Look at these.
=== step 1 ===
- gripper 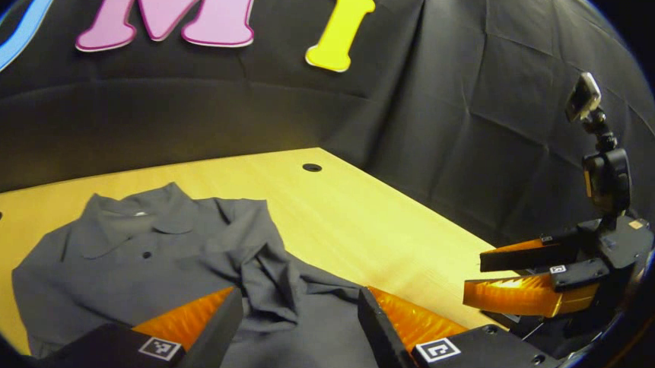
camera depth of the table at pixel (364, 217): 19 in
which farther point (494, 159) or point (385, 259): Point (494, 159)
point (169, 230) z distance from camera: 12 in
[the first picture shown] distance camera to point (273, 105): 22 in
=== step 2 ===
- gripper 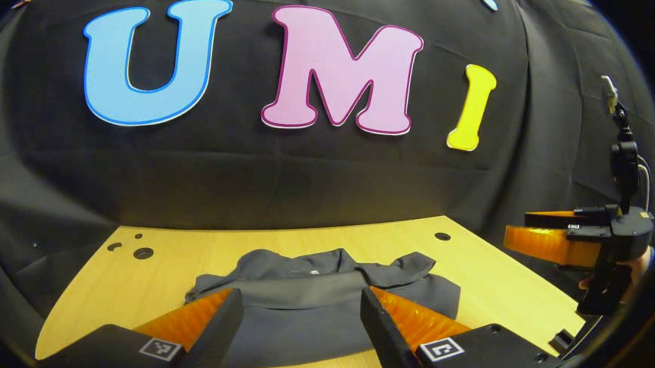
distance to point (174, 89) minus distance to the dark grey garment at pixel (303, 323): 2 in
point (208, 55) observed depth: 14 in
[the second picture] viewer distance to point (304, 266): 19 in
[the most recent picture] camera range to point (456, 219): 31 in
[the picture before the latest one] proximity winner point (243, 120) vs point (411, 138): Point (243, 120)
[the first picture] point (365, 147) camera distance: 33 in
